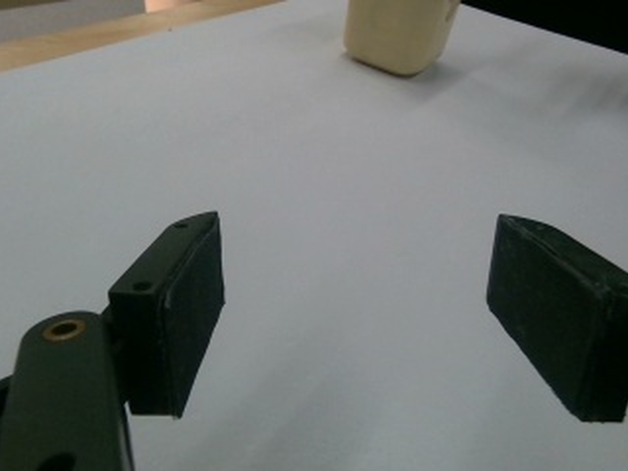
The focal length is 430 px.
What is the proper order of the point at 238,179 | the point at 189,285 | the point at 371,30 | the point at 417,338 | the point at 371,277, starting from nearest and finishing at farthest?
the point at 189,285
the point at 417,338
the point at 371,277
the point at 238,179
the point at 371,30

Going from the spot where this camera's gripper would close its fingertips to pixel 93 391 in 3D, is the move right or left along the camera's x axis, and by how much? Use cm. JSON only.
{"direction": "left", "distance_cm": 4.0}

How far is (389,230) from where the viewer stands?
24.0 centimetres

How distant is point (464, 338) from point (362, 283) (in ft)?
0.174

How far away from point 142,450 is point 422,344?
11.8 cm

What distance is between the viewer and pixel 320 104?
0.335m

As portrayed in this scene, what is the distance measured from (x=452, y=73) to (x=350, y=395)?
1.156ft

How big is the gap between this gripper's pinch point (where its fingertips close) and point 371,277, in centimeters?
10.5

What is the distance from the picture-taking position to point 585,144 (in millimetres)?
344

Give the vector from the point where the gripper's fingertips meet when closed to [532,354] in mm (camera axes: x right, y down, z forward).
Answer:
(34, 22, -26)

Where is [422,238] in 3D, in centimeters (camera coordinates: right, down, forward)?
(6.1, 0.2, 23.9)

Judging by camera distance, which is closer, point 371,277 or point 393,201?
point 371,277

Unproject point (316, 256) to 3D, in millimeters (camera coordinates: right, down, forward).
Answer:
(2, 11, 218)

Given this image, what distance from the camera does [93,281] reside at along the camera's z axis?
0.621 feet

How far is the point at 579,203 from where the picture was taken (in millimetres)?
285

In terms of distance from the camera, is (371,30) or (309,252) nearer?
(309,252)

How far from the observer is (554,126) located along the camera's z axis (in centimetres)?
35.9

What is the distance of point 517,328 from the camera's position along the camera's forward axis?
0.298 feet

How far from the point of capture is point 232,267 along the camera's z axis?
0.205m

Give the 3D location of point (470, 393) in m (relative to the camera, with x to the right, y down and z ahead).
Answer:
(0.064, 0.065, 0.174)

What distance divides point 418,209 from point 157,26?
0.375m

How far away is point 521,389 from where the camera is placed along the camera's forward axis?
179 millimetres

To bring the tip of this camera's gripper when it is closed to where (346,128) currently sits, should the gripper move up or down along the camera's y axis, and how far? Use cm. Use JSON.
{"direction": "up", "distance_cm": 8.1}

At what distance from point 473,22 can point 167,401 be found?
0.590 m

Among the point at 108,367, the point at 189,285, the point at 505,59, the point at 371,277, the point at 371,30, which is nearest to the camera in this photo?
the point at 108,367

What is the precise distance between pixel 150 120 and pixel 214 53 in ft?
0.413

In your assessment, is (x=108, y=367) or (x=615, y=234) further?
(x=615, y=234)
